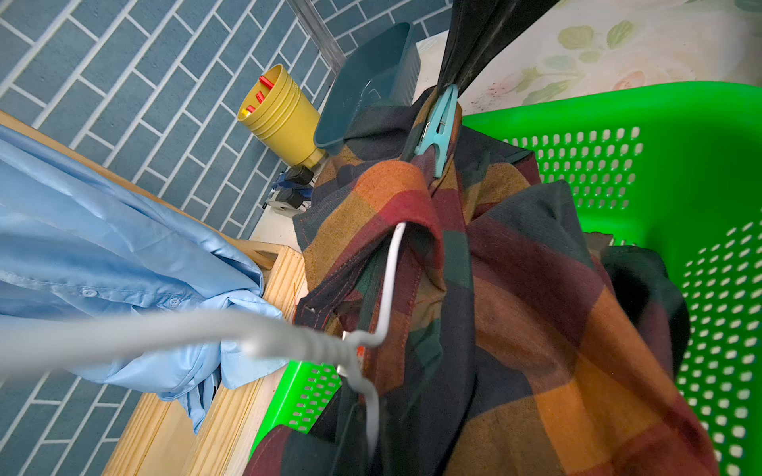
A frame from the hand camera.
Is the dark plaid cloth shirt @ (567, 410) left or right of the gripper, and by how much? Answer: 8 centimeters to the right
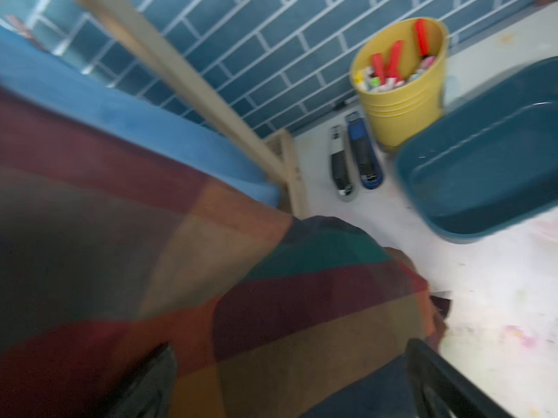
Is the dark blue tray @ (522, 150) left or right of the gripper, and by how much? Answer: 33 centimeters to the right
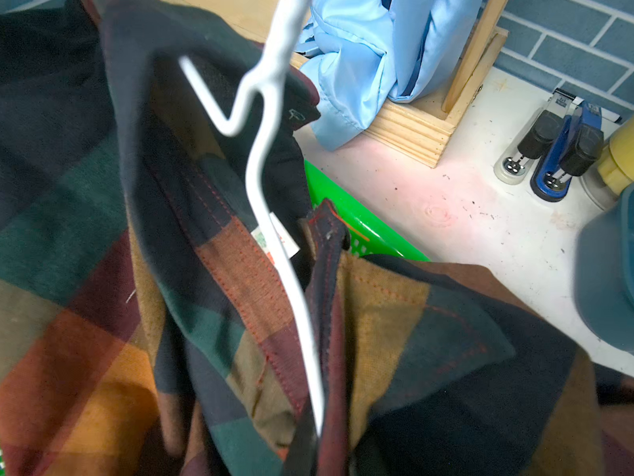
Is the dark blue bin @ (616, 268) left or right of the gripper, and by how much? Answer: 25 centimeters to the right
